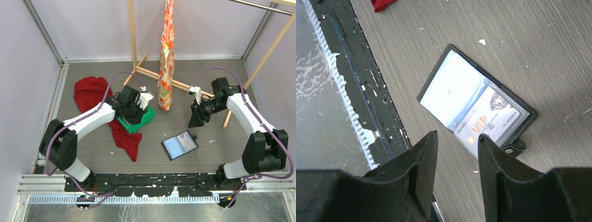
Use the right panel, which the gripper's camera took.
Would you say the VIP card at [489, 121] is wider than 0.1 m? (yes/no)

no

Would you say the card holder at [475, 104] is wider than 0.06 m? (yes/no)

yes

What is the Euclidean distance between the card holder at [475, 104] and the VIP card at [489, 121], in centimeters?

2.9

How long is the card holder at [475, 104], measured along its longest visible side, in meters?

0.158

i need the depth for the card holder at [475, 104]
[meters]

0.270

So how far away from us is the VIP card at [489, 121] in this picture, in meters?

0.263

